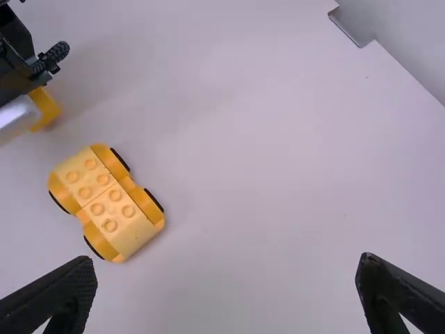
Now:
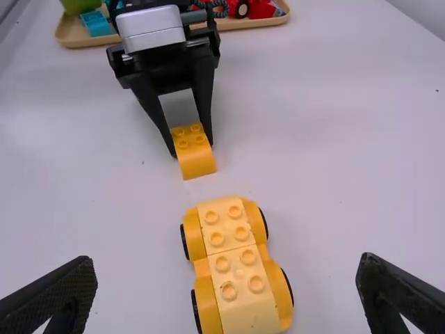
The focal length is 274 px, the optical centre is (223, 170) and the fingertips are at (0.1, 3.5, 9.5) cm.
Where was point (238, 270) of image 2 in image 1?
[111, 207]
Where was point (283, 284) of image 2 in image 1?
[148, 200]
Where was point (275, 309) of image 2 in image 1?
[148, 220]
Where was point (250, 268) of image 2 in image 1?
[119, 202]
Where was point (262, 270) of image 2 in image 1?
[129, 199]
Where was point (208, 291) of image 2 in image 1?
[95, 232]
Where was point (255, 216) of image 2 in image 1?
[110, 158]
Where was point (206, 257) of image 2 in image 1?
[81, 208]
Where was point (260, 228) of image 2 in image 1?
[118, 166]
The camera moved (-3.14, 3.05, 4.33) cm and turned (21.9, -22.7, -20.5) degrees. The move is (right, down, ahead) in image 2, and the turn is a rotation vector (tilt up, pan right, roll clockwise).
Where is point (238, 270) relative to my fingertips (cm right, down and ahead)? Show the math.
In image 1: (111, 207)
Lens distortion: small
Without the rotation = (111, 207) rotated by (-21.9, 22.7, 20.5) degrees = (194, 290)
Disparity in x = 194 - 238 = -44 px
Pixels from centre = 194 - 223 = -29 px
Depth = (focal length * move right - pixels from centre * move ahead) / disparity = (274 * (-3.14) - (-29) * 4.33) / (-44) = (-860.36 - (-125.57)) / (-44) = -734.79 / (-44) = 16.7 cm
Right of the camera = (x - centre x) * depth / focal length = (238 - 223) * 16.7 / 274 = 0.9 cm
Down from the camera = (y - centre y) * depth / focal length = (270 - 170) * 16.7 / 274 = 6.1 cm
From the fingertips = (right, down, depth) - fingertips = (0.9, 6.1, 16.7) - (0.1, 3.5, 9.5) = (0.8, 2.6, 7.2) cm
Between the fingers? no
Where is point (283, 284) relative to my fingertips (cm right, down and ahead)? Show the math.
In image 1: (148, 200)
Lens distortion: small
Without the rotation = (148, 200) rotated by (-21.9, 22.7, 20.5) degrees = (229, 300)
Disparity in x = 229 - 283 = -54 px
Pixels from centre = 229 - 223 = 6 px
Depth = (focal length * move right - pixels from centre * move ahead) / disparity = (274 * (-3.14) - 6 * 4.33) / (-54) = (-860.36 - 25.98) / (-54) = -886.34 / (-54) = 16.4 cm
Right of the camera = (x - centre x) * depth / focal length = (283 - 223) * 16.4 / 274 = 3.6 cm
Down from the camera = (y - centre y) * depth / focal length = (284 - 170) * 16.4 / 274 = 6.8 cm
From the fingertips = (right, down, depth) - fingertips = (3.6, 6.8, 16.4) - (0.1, 3.5, 9.5) = (3.5, 3.3, 6.9) cm
Between the fingers? no
